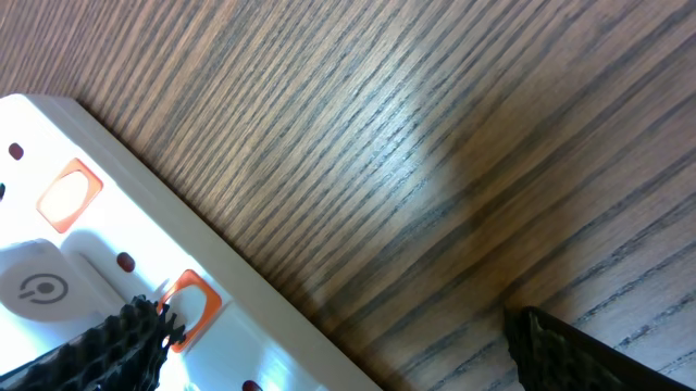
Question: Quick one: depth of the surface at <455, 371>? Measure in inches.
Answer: ~4.1 in.

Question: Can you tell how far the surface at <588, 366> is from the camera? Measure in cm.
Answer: ~6.8 cm.

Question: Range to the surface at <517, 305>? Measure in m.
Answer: ~0.097 m.

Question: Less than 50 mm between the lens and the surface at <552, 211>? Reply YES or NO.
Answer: NO.

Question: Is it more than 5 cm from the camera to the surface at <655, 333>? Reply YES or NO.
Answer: YES.

